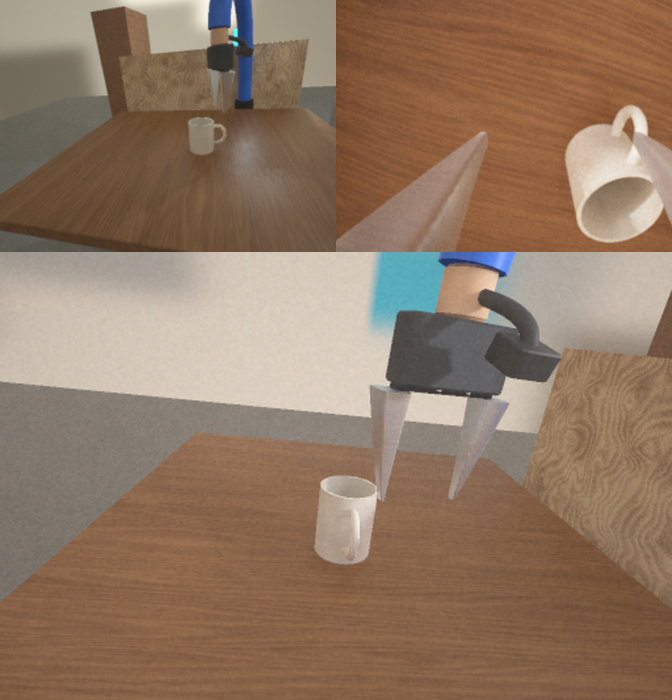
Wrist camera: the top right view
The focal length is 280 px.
Do you think the spot at (347, 31) or the spot at (351, 123) is closer to the camera? The spot at (347, 31).
the depth at the spot at (619, 122)? No need to be exact. About 237 millimetres.
Could you estimate how far the mug seen at (616, 198) is from the camera? No need to be exact. About 259 millimetres.
Let me know the depth of the spot at (584, 110). No need to be exact. About 263 millimetres.
What distance separates the mug seen at (616, 198) from the spot at (644, 184)? No need to be exact. About 38 millimetres.
